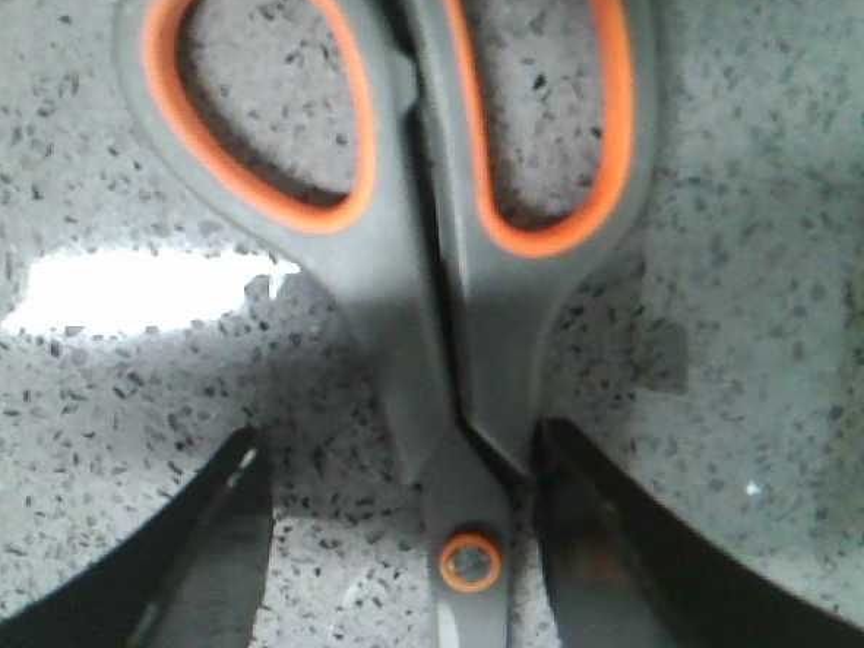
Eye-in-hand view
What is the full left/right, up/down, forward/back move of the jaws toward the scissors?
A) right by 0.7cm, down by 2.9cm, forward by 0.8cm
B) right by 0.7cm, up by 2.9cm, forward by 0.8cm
B
